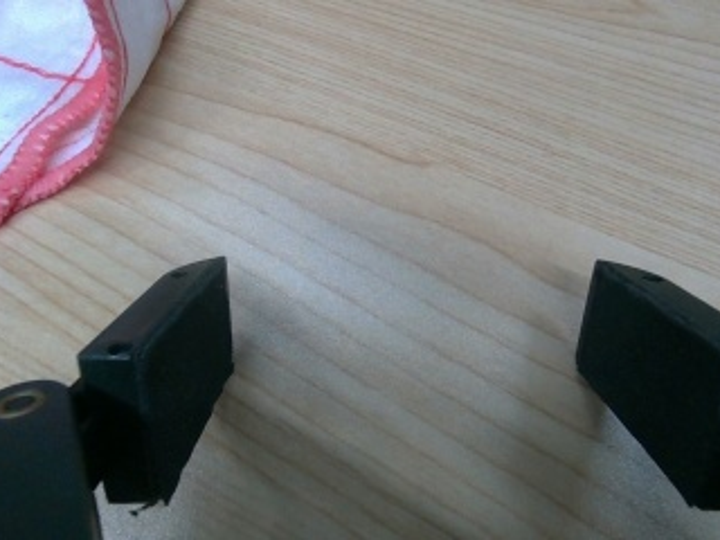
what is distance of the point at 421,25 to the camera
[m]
0.155 m

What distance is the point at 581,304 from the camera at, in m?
0.109 m

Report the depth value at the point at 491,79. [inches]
5.6 in

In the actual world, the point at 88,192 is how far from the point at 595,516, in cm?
13.4 cm

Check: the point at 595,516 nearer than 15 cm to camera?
Yes

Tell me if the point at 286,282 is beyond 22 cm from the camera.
No

